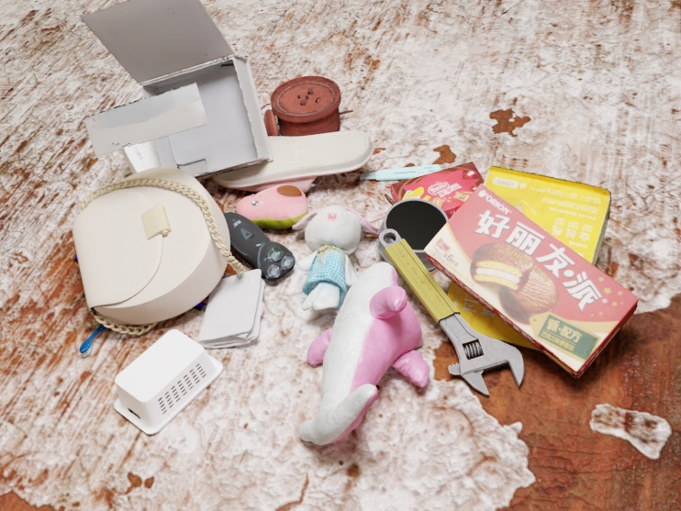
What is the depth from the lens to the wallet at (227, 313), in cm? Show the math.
Edge pixels: (232, 275), (232, 347)
True span parallel to the image plane ≈ 9.7 cm
Span in the image = 347 - 275 = 72 px
Focal length ≈ 840 px
Distance from the camera = focal length · true span / span in the image = 840 · 9.7 / 72 = 113.2 cm
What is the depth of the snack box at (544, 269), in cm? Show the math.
Edge pixels: (451, 215), (610, 339)
True span parallel to the image plane ≈ 24.4 cm
Span in the image = √((610 - 451)² + (339 - 215)²) = 202 px
Distance from the camera = focal length · true span / span in the image = 840 · 24.4 / 202 = 101.5 cm
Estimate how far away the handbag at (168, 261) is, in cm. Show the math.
Edge pixels: (83, 285), (227, 225)
True span parallel to the image plane ≈ 21.7 cm
Span in the image = √((227 - 83)² + (285 - 225)²) = 156 px
Distance from the camera = focal length · true span / span in the image = 840 · 21.7 / 156 = 116.8 cm
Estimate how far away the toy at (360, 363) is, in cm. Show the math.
Edge pixels: (386, 262), (304, 441)
True span parallel to the image plane ≈ 23.6 cm
Span in the image = √((386 - 304)² + (441 - 262)²) = 197 px
Distance from the camera = focal length · true span / span in the image = 840 · 23.6 / 197 = 100.6 cm
